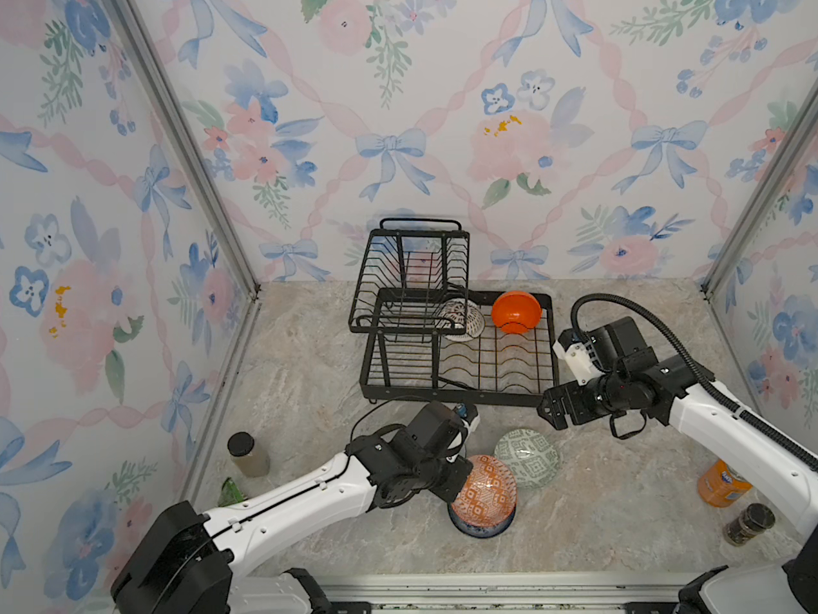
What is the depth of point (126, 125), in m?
0.80
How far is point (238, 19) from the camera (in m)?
0.80
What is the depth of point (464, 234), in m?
0.98
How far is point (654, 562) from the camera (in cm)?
82.2
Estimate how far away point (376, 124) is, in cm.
95.0
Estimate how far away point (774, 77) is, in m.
0.88
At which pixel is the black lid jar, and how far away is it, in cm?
(241, 448), 84.4 cm
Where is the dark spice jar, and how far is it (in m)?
(745, 527), 0.786 m
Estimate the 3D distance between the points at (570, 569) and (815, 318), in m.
0.66
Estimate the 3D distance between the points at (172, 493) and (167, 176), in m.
0.61
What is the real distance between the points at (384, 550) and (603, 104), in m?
0.92
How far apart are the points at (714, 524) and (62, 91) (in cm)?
122.7
